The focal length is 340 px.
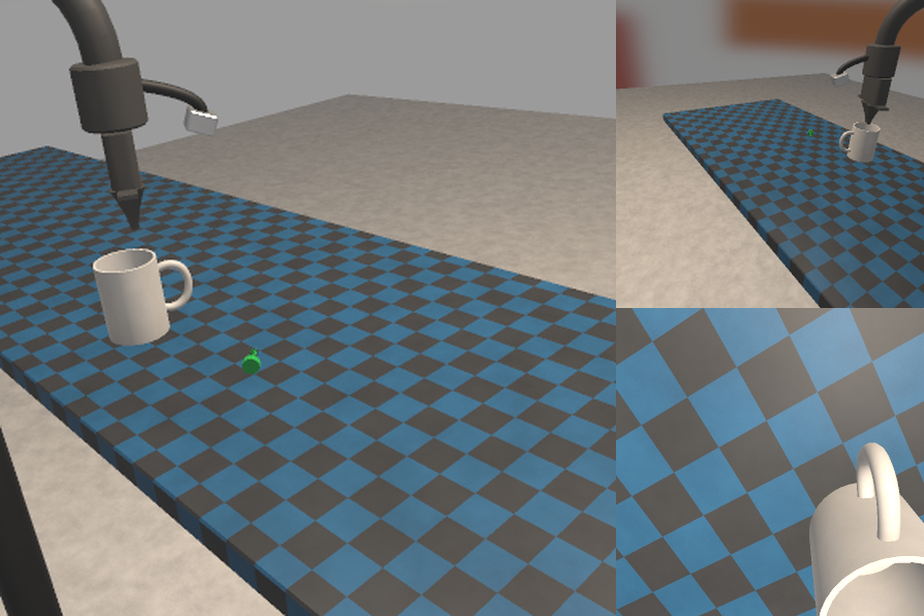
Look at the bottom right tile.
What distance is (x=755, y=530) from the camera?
237mm

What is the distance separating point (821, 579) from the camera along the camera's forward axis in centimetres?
15.9

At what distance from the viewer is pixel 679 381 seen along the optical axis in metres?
0.21

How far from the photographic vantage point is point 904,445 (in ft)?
0.70

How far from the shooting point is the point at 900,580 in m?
0.21

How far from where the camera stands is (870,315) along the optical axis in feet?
0.65

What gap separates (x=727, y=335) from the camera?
0.20 metres

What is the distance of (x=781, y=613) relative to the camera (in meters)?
0.25
